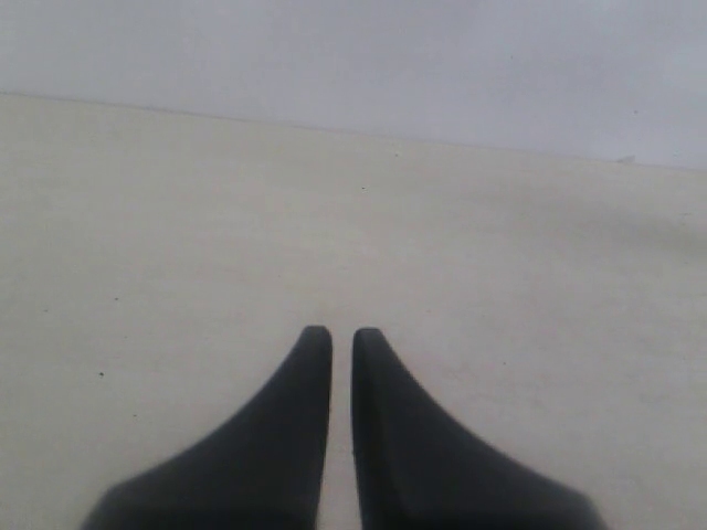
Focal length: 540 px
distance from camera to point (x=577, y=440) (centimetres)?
32.2 centimetres
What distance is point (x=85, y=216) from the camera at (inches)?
18.0 inches
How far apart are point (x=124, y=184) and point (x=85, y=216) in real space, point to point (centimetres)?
6.0 centimetres
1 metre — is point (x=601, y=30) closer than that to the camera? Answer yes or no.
yes
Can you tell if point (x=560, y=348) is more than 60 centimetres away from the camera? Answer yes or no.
no
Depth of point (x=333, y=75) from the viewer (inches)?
24.2 inches
